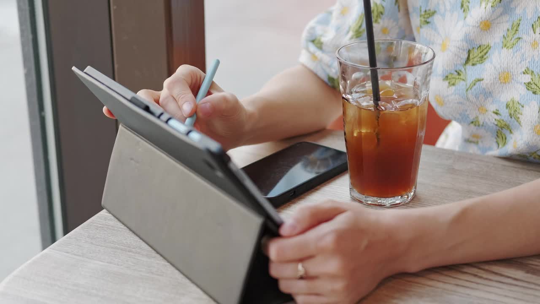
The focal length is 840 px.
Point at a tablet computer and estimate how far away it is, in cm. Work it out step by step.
Position in the image: (179, 142)
Edge pixels: (73, 66), (282, 222)
Size in pixels = √((282 − 73)² + (222 − 66)²) = 261 px
Physical size ≈ 18.9 cm
Distance from the camera = focal length × physical size ÷ size in pixels = 840 × 18.9 ÷ 261 = 60.8 cm
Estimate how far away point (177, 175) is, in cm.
64.8
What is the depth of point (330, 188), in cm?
78.3
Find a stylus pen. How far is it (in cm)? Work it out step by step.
Position in the image: (203, 90)
Edge pixels: (188, 126), (217, 59)
Size in pixels = √((217 − 188)² + (126 − 59)²) = 73 px
Physical size ≈ 7.0 cm
Distance from the camera = focal length × physical size ÷ size in pixels = 840 × 7.0 ÷ 73 = 80.5 cm
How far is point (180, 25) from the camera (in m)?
1.06
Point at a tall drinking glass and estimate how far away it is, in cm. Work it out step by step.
Position in the image: (387, 120)
Edge pixels: (382, 205), (387, 39)
Size in pixels = √((387 − 382)² + (205 − 39)²) = 166 px
Physical size ≈ 14.5 cm
Distance from the camera = focal length × physical size ÷ size in pixels = 840 × 14.5 ÷ 166 = 73.4 cm
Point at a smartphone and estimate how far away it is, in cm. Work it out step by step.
Position in the image: (295, 171)
Edge pixels: (254, 183), (345, 156)
Size in pixels = √((345 − 254)² + (183 − 156)²) = 95 px
Physical size ≈ 9.1 cm
Distance from the camera = focal length × physical size ÷ size in pixels = 840 × 9.1 ÷ 95 = 80.5 cm
